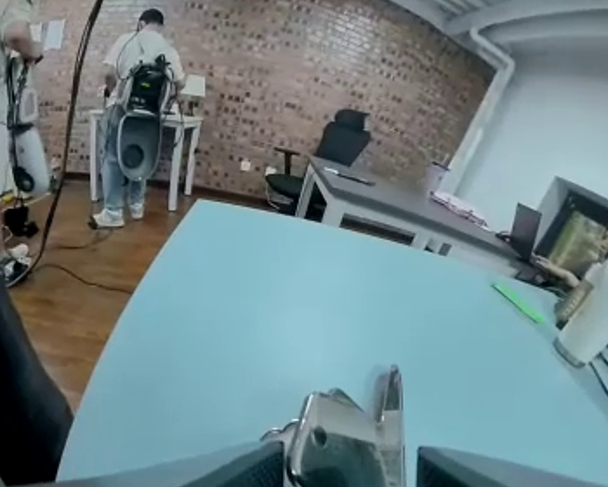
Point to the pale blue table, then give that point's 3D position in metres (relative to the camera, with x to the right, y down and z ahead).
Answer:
(263,303), at (-0.036, 0.051, 0.222)

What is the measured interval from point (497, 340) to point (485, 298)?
0.118 m

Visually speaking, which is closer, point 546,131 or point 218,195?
point 546,131

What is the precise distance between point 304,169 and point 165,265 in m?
2.395

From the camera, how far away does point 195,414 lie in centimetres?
12.1

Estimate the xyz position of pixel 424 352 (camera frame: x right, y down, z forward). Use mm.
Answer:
(110, 97, 206)

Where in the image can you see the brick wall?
(315, 40)

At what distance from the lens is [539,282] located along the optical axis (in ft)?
3.001

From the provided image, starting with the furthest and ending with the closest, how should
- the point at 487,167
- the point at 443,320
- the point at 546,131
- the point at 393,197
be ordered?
the point at 487,167 → the point at 546,131 → the point at 393,197 → the point at 443,320

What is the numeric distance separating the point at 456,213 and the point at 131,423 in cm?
153.2

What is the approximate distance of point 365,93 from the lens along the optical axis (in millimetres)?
2328

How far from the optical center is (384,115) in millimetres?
2418

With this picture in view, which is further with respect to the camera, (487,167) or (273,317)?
(487,167)

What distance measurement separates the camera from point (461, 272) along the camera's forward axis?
420mm

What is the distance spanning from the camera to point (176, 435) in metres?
0.108

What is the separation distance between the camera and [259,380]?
0.496ft

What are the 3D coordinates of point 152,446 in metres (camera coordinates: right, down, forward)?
(-0.082, 0.095, 0.099)

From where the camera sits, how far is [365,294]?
0.893ft

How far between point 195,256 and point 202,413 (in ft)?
0.558
